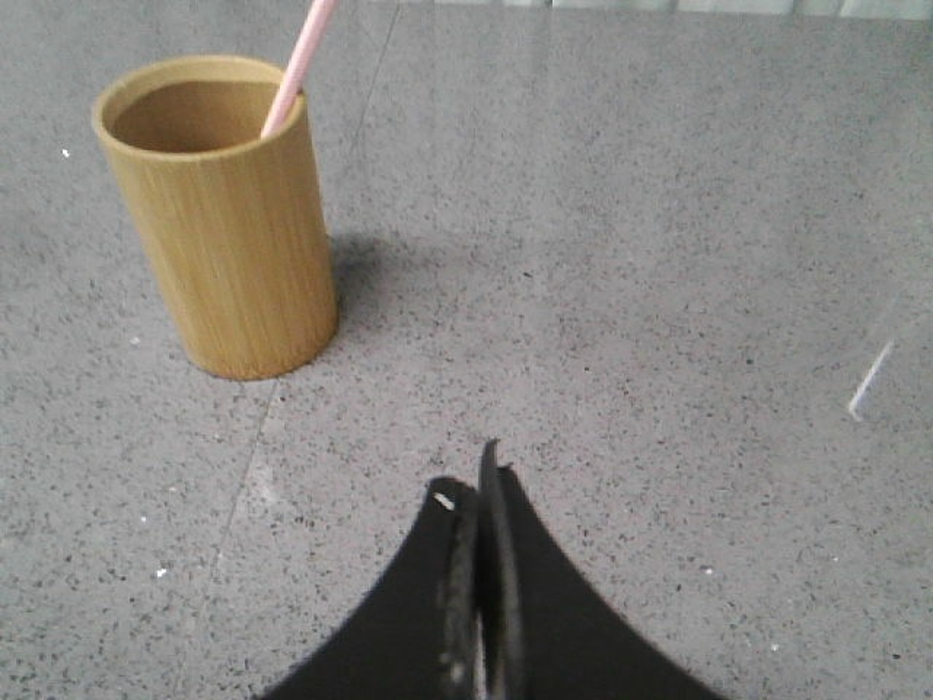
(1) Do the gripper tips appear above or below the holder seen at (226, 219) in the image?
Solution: In the image, the gripper tips are below the holder seen at (226, 219).
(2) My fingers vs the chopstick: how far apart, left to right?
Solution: Roughly 7.0 cm to the left.
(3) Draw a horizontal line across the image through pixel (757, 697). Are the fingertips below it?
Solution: No.
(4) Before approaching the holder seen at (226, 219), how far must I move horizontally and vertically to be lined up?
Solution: That's 9.8 cm to the left and 1.2 cm up.
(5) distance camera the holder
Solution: Somewhere near 28.8 cm.
